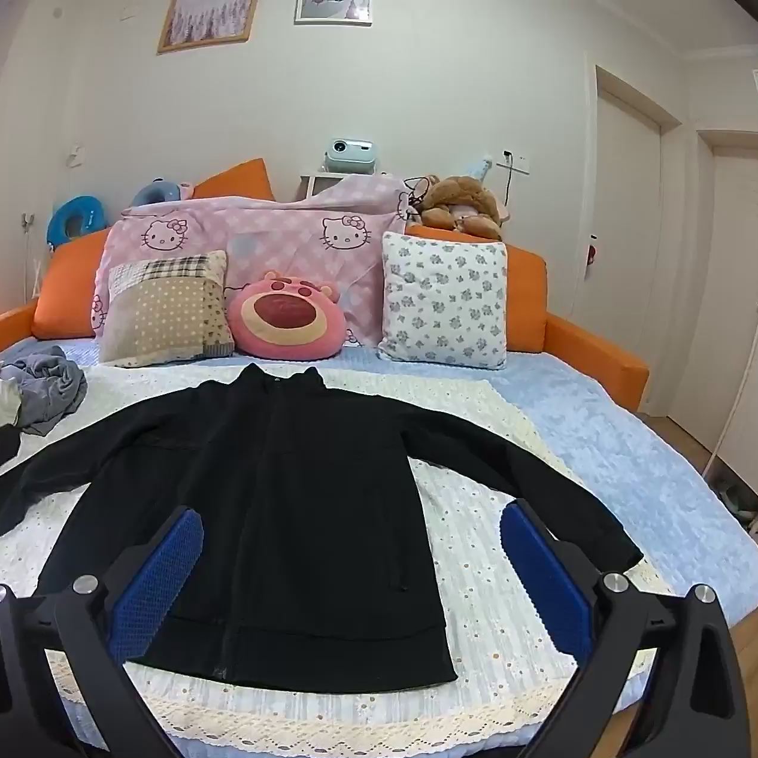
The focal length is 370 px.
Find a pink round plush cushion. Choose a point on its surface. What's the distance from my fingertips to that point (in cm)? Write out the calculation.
Where the fingertips would meet: at (356, 499), depth ≈ 12.9 cm
Pink round plush cushion: at (281, 317), depth ≈ 97.8 cm
Forward = object depth − fingertip depth = 97.8 − 12.9 = 84.9 cm
Right of the fingertips ≈ -19.8 cm
Down from the fingertips ≈ -25.7 cm
Straight-line distance = √(forward² + right² + down²) = √(84.9² + (-19.8)² + (-25.7)²) = 90.9 cm
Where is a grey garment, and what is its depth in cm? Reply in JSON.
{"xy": [52, 385], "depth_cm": 61.5}
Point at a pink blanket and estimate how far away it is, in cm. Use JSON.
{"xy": [324, 239], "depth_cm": 112.7}
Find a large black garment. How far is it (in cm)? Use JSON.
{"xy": [311, 587], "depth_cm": 34.6}
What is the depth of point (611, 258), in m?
1.597
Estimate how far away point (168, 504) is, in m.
0.429
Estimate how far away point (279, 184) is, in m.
1.275
